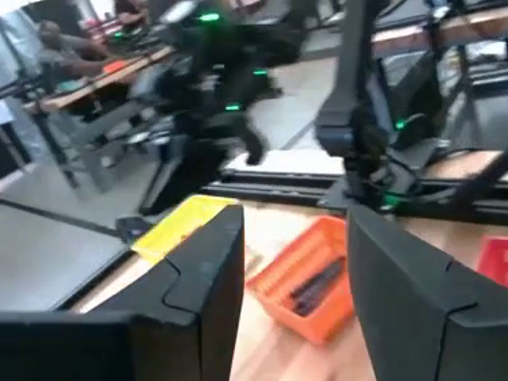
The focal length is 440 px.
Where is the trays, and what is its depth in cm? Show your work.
Position in the image: (289, 270)
Opposite edges: (287, 246), (351, 316)
Size in pixels = √((351 - 287)² + (316 - 246)²) = 95 px
True size ≈ 11.5 cm
Depth = focal length × true size / size in pixels = 440 × 11.5 / 95 = 53.3 cm
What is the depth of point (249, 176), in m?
0.876
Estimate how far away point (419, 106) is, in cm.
214.4
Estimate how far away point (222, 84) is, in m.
0.457
